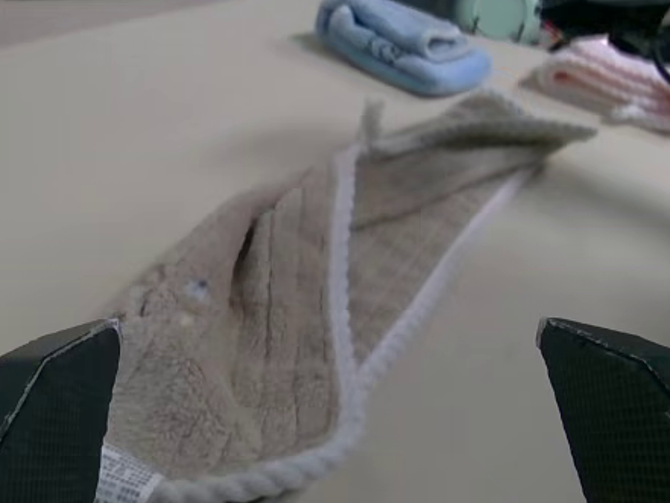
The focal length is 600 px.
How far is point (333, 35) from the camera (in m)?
0.61
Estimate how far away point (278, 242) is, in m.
0.27
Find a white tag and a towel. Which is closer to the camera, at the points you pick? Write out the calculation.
White tag: at (125, 487), depth ≈ 17.0 cm
Towel: at (418, 50), depth ≈ 55.8 cm
Compare the depths: 17.0 < 55.8
Closer to the camera: white tag
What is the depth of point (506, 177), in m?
0.42
